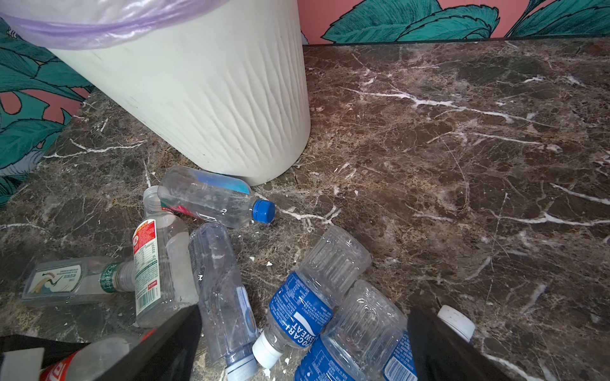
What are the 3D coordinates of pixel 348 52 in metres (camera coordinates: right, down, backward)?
(0.097, -0.285, -0.453)

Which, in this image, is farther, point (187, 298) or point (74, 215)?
point (74, 215)

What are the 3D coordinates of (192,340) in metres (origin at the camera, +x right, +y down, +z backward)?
(-0.045, 0.056, -0.089)

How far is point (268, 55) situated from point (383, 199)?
0.749 feet

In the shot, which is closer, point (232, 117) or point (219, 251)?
point (232, 117)

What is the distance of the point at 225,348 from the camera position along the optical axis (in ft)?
0.768

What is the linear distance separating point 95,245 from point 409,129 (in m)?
0.580

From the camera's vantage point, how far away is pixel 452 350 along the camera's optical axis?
0.215ft

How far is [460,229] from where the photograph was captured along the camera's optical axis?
28.0 centimetres

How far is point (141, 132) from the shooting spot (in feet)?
1.578

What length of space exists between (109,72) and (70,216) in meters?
0.422

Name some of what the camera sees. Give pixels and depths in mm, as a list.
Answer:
- blue cap (264, 211): 297 mm
- bin (197, 99): 200 mm

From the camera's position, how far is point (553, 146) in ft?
0.978

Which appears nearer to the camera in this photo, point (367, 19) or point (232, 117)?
point (232, 117)

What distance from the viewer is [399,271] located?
0.275 m

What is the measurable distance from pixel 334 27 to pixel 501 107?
0.357 meters

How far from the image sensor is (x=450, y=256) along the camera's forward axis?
10.63 inches

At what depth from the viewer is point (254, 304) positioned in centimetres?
29.5
